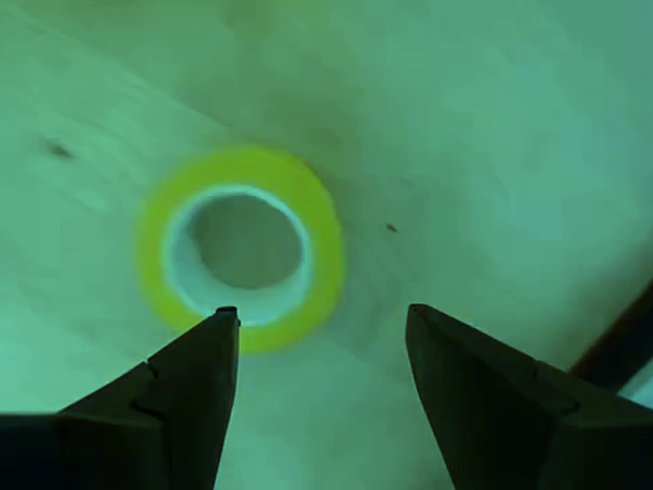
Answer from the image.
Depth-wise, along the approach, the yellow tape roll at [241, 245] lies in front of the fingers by 5 cm.
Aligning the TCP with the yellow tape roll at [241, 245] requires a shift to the left.
